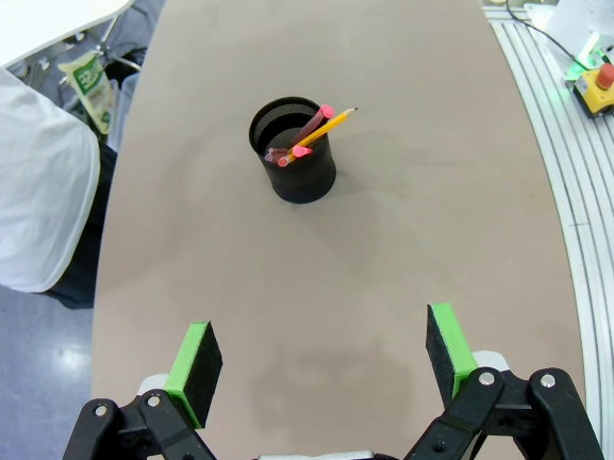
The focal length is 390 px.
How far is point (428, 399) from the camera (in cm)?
36.1
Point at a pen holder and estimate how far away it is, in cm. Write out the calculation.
Location: (305, 180)
Endpoints: (277, 100), (306, 203)
Apparent size = sqrt((306 - 277)^2 + (203 - 100)^2) = 107 px
True size: about 12.4 cm
Depth = focal length * true size / apparent size = 390 * 12.4 / 107 = 45.2 cm
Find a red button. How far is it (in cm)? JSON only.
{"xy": [608, 74], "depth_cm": 51.1}
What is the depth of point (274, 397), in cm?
38.4
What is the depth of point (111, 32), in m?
1.856
